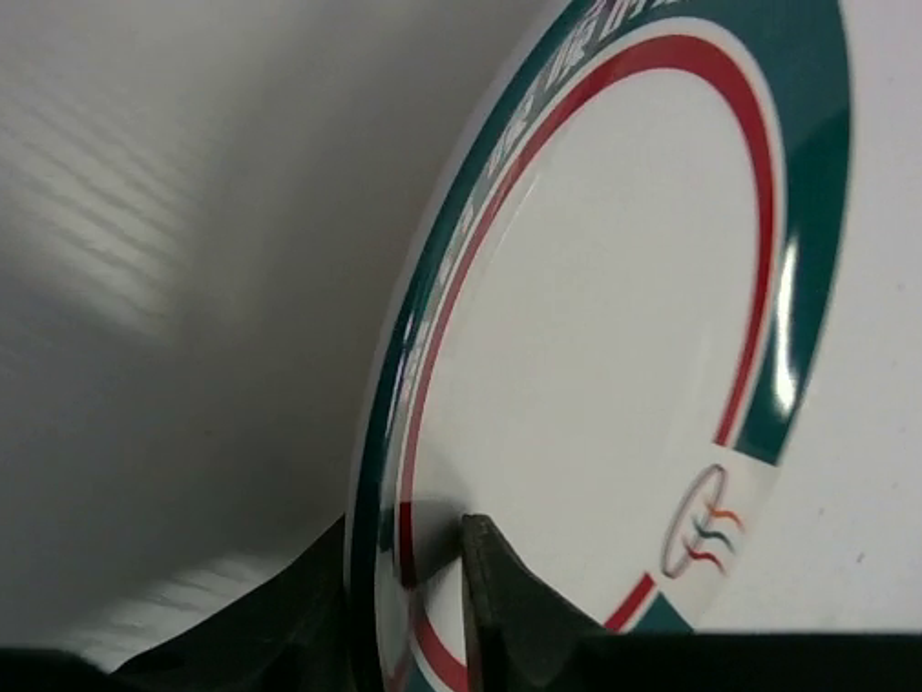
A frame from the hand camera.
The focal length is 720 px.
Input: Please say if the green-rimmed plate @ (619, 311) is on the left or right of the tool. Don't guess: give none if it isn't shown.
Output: right
